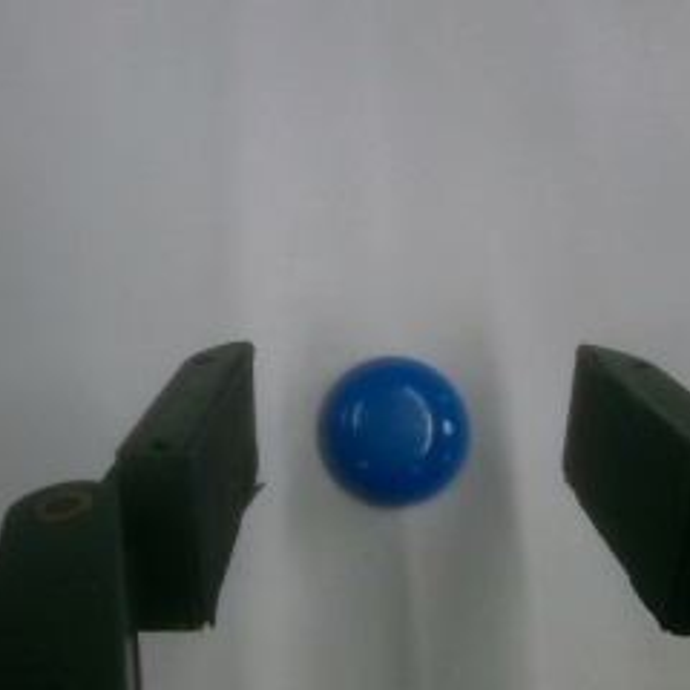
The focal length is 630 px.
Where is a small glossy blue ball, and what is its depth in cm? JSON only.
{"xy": [395, 429], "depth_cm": 12.2}
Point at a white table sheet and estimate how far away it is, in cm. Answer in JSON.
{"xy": [323, 173], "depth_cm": 13.5}
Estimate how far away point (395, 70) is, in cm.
14.0
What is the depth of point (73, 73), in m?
0.13
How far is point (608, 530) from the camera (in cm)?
8.4
